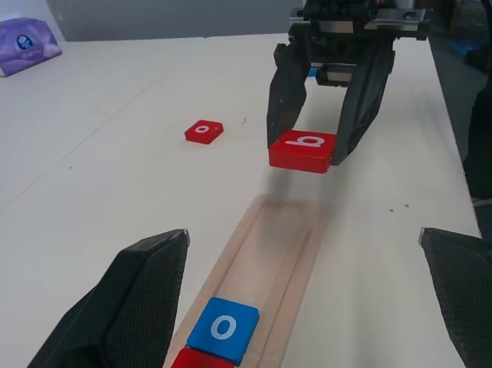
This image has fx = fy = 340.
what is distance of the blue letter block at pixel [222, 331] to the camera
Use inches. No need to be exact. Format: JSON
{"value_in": 8}

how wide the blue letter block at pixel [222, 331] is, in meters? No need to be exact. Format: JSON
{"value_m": 0.03}

